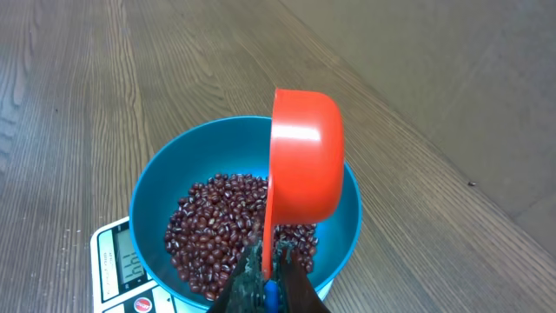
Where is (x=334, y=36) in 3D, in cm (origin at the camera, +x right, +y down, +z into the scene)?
(11.9, -23.8, 56.7)

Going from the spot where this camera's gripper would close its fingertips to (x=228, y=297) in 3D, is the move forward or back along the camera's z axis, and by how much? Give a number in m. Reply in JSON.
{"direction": "back", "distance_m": 0.035}

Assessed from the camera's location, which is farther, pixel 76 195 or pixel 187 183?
pixel 76 195

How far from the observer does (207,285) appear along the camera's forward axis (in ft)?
0.69

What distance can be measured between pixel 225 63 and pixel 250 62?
0.05 m

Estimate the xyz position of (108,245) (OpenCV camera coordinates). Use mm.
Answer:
(-157, 85, 263)

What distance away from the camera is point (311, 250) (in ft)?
0.79

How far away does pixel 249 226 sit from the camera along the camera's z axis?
24.2cm

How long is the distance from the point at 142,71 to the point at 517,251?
582mm

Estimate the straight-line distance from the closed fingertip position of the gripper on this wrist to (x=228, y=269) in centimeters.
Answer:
13.9

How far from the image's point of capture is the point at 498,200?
1.121ft

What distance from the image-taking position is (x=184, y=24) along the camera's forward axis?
0.62 metres

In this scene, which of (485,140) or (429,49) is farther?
(429,49)

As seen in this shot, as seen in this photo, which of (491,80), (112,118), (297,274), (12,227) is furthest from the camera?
(112,118)

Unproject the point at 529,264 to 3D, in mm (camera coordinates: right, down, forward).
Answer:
(267, 115, 294)

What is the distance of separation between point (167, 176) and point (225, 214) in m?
0.06

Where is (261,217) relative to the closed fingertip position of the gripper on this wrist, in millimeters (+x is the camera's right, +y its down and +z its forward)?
(-13, 21, 157)

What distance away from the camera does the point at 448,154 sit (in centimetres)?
39.1

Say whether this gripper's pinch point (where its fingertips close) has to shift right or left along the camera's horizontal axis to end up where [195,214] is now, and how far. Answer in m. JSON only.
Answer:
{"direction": "left", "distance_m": 0.070}

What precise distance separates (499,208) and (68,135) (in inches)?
22.01

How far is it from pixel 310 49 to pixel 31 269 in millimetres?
545

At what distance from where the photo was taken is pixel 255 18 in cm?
66.3

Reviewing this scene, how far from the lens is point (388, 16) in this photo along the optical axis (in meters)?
0.43

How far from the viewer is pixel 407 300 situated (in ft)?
0.86

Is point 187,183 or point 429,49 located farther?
point 429,49

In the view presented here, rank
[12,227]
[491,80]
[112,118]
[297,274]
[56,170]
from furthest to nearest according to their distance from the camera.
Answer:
[112,118], [56,170], [491,80], [12,227], [297,274]

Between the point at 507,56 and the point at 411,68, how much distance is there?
130mm
